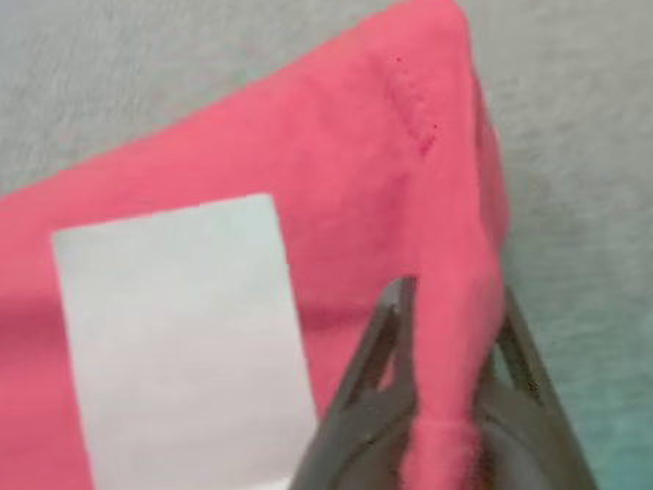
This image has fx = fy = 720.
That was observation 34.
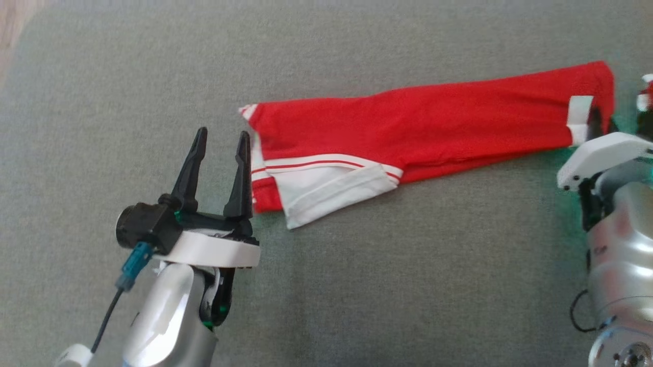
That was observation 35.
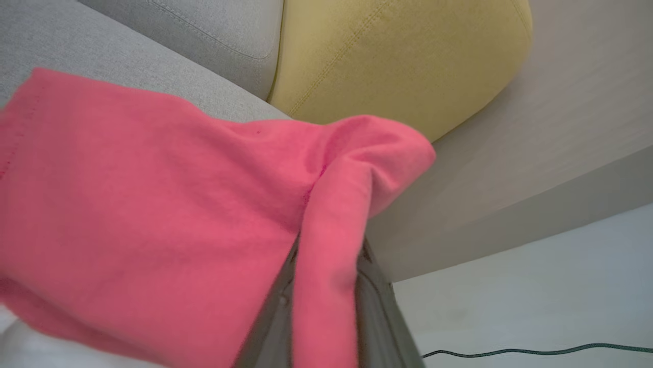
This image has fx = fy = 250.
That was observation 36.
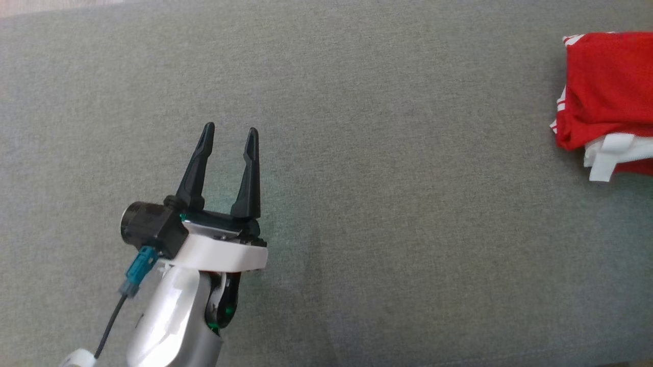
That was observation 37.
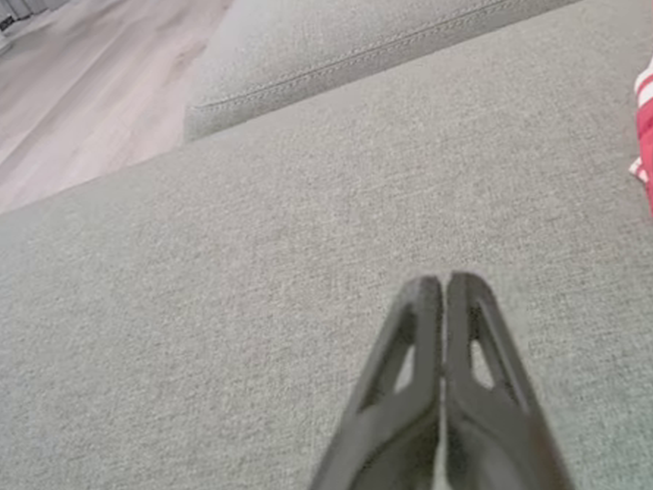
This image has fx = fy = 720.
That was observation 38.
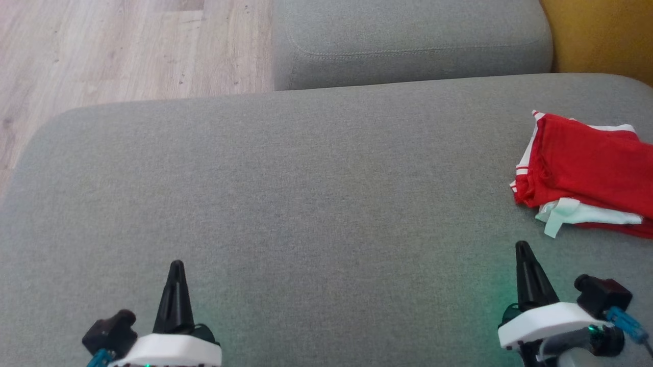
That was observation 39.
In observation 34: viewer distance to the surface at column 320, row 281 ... 11.8 cm.
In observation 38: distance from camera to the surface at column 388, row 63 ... 59.8 cm.
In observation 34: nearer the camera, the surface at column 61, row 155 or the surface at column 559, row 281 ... The surface at column 559, row 281.
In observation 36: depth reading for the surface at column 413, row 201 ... 53.3 cm.
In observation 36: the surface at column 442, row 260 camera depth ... 64.2 cm.
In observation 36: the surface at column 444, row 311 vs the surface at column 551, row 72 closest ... The surface at column 551, row 72.
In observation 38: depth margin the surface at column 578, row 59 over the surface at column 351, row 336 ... 8.9 cm.
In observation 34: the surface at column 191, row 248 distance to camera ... 8.8 cm.
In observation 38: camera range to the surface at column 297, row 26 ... 64.3 cm.
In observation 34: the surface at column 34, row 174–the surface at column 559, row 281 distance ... 12.0 cm.
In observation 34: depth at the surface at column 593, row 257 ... 13.2 cm.
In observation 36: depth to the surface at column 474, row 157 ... 45.7 cm.
